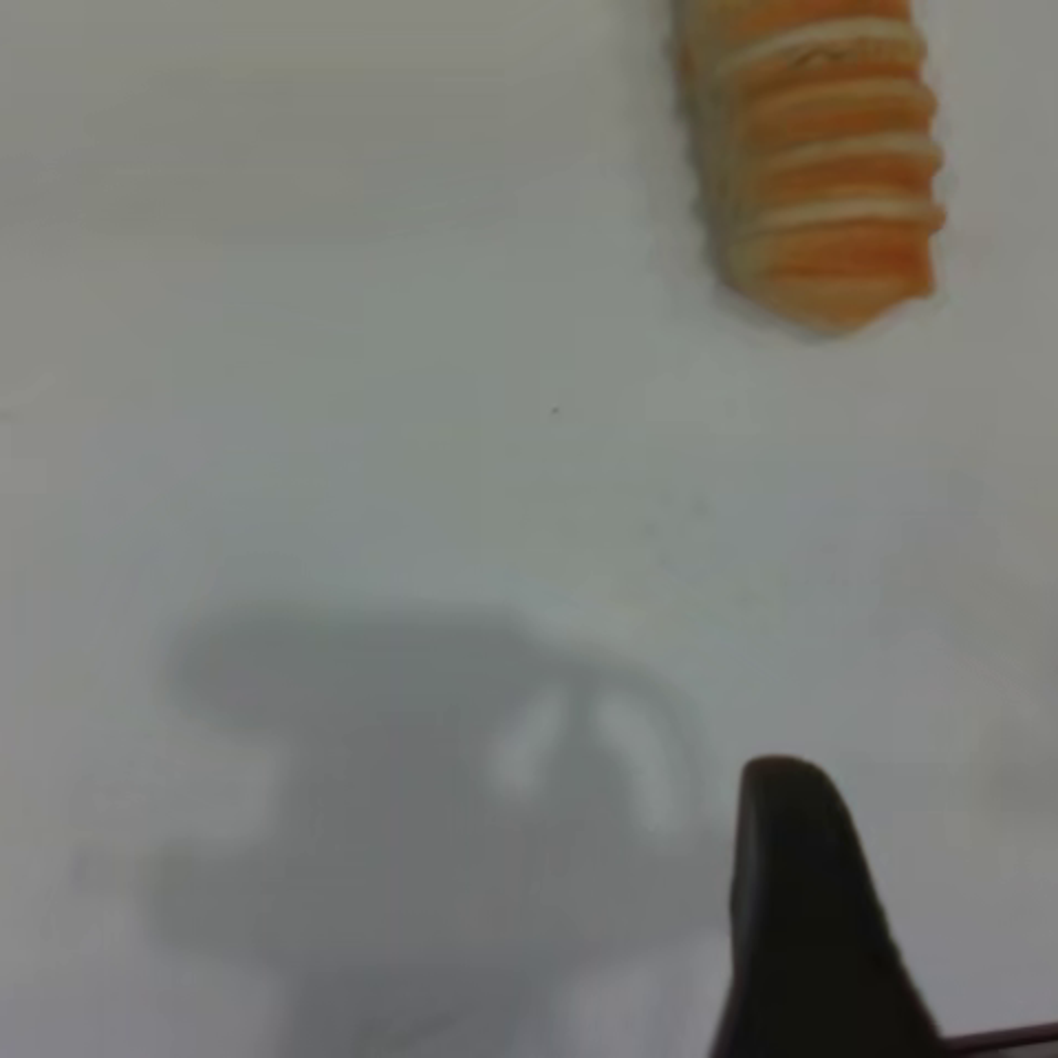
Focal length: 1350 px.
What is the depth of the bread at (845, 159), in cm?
37.7
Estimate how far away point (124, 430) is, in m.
0.372
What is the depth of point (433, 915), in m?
0.366
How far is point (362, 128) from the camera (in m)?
0.387
